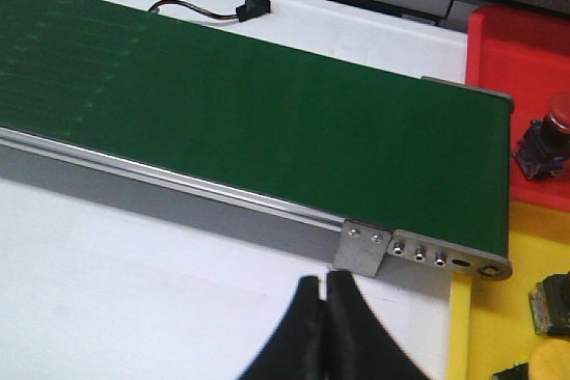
**What's the sideways correction so the jaws line up with the yellow button seen at column 560, row 372, in millimeters?**
133 right

**Report fingertip-to-yellow tray seen at column 493, row 336 range. Use millimeters. Just the number.**
297

**How deep is the yellow button seen at column 560, row 372 relative to the fingertips, in the gripper's pointing direction, in millimeters? Just the number.**
132

**how much to nudge the hand left or right for the long green conveyor belt seen at column 223, row 115
Use millimeters.**
75 left

**up or down, end-effector frame, gripper line to the yellow button seen at column 560, row 372, how far
Use millimeters.**
135 down

**Along the tool's pointing axis, how far past the tip is the long green conveyor belt seen at column 223, row 115, in millimeters? Just the number.**
277

